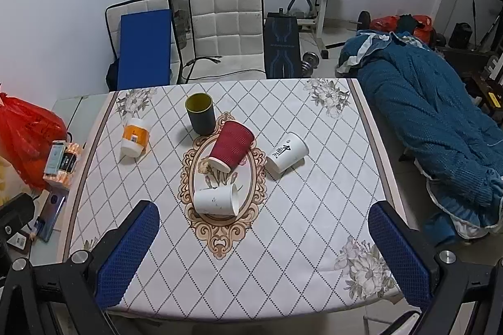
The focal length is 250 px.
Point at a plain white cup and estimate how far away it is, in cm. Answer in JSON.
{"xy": [220, 202], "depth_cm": 50.8}
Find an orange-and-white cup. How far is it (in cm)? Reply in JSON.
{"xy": [137, 130], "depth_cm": 61.8}
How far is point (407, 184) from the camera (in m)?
1.38
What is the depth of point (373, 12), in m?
2.36
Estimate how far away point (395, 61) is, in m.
1.54
